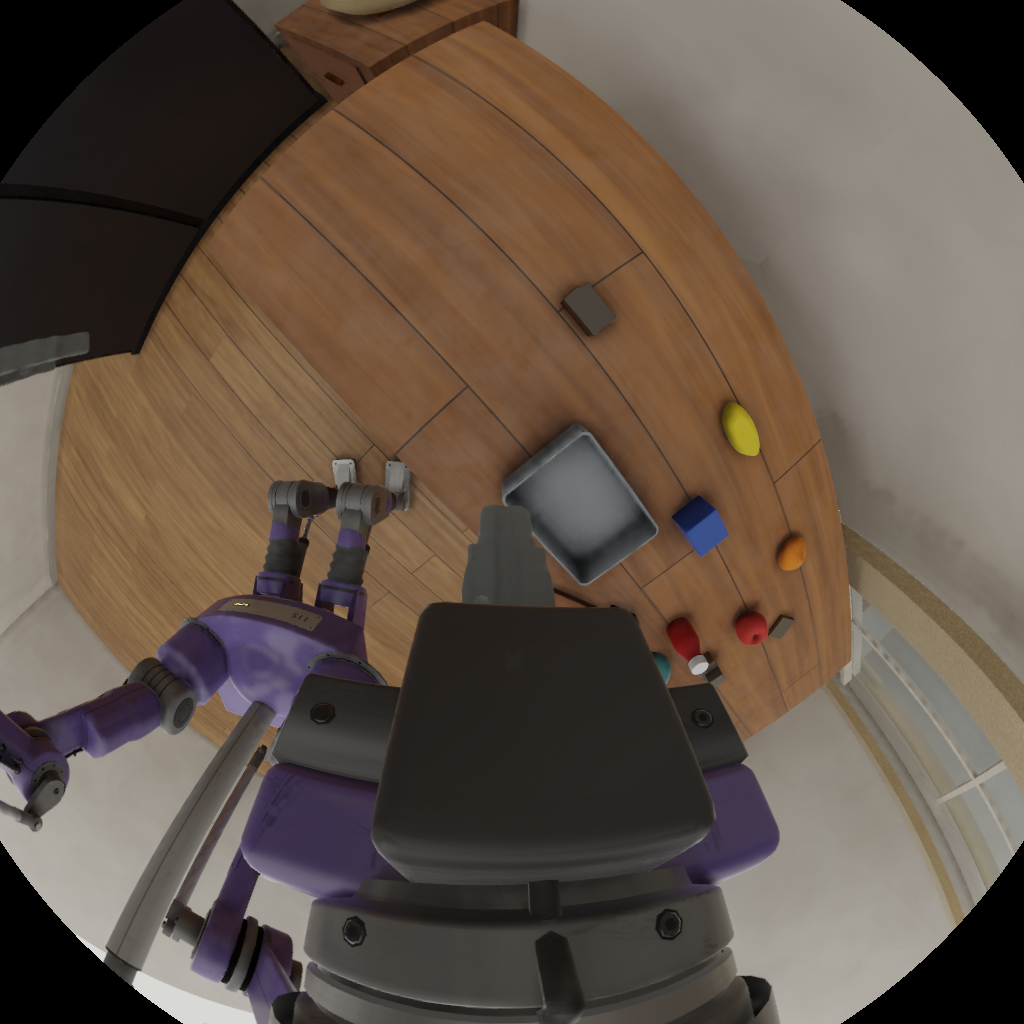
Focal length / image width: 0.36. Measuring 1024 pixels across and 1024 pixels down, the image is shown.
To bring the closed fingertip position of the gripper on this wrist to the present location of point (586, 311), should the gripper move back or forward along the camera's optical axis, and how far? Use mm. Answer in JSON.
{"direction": "forward", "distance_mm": 165}

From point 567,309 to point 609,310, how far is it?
1.77 inches

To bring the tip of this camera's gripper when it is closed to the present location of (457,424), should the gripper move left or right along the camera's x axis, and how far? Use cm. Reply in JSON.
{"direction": "left", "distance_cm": 5.9}

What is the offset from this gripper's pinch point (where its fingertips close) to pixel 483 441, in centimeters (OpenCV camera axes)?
(-2.9, -8.6, 24.9)

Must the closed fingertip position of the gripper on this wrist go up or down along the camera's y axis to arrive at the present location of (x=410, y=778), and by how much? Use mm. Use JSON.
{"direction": "down", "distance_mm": 18}

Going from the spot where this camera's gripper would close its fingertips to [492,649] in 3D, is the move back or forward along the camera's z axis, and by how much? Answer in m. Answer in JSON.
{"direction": "back", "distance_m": 0.127}

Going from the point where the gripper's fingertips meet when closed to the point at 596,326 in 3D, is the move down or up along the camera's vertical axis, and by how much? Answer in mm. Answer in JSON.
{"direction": "up", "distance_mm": 197}

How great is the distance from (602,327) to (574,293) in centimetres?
4.6

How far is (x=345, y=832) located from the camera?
3.2cm

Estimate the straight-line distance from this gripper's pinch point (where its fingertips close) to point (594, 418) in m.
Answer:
0.284

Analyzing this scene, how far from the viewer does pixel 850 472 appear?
0.735 meters

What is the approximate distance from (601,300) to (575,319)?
0.120 ft

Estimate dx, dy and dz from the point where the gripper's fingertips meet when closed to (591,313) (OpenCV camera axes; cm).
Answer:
(8.6, -20.9, 16.6)

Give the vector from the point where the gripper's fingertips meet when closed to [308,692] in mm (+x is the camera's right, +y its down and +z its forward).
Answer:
(-33, 28, -116)

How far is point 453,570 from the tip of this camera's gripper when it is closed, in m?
1.257

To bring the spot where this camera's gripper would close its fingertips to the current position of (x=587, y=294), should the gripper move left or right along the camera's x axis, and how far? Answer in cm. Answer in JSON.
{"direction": "right", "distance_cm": 8.1}

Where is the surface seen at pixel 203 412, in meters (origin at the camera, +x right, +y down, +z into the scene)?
(-1.244, -0.401, 1.072)

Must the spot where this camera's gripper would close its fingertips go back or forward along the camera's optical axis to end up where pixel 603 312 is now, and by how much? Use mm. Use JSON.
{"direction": "forward", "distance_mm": 165}

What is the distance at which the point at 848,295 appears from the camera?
0.392m

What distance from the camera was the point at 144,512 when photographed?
1.235m
